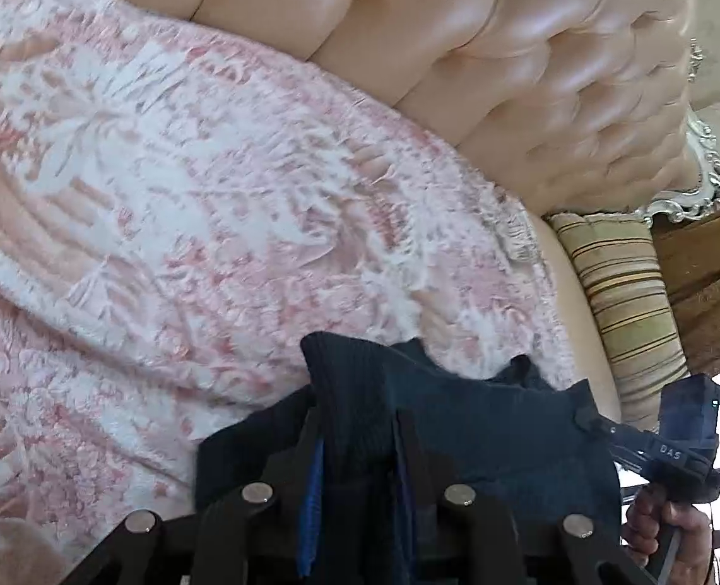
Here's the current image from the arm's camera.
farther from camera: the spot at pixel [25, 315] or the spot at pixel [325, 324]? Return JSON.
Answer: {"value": "spot at pixel [325, 324]"}
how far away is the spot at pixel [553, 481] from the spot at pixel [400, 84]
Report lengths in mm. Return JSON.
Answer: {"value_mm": 422}
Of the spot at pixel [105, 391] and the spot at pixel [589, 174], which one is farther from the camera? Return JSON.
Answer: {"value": "spot at pixel [589, 174]"}
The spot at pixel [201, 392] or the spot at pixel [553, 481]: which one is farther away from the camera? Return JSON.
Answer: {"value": "spot at pixel [553, 481]"}
